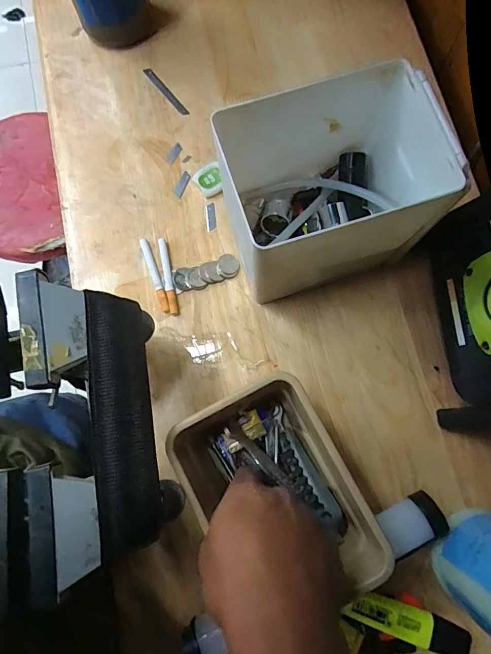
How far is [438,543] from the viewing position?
34.6 centimetres

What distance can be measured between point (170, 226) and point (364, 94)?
0.224 meters

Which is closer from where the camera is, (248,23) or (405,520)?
(405,520)

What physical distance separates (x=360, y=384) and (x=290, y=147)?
0.763ft

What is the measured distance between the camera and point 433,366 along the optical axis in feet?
1.302

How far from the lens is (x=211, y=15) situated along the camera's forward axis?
1.619ft

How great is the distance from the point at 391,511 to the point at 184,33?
22.97 inches

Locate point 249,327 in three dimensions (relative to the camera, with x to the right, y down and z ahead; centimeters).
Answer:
(0.4, 0.0, 40.7)

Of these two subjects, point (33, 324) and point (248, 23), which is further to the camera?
point (248, 23)

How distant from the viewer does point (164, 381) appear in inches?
15.52

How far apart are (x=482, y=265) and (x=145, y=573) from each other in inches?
15.79

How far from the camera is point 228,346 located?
1.325 feet

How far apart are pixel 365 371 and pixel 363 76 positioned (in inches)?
10.03

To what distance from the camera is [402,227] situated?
0.306 m

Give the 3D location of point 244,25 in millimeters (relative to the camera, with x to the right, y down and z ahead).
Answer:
(-1, -369, 483)

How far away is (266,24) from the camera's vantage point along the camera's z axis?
0.488 metres

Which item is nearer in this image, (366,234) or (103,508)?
(103,508)

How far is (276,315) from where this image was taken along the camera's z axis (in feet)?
1.339

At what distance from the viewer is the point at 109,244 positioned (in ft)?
1.411

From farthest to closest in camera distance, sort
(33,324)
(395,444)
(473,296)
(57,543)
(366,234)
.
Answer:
(395,444), (473,296), (366,234), (33,324), (57,543)

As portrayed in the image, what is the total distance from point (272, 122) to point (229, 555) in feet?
0.972

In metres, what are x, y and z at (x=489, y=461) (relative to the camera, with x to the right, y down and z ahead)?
(0.245, 0.134, 0.395)

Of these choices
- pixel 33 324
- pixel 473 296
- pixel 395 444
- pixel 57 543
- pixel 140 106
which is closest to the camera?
pixel 57 543
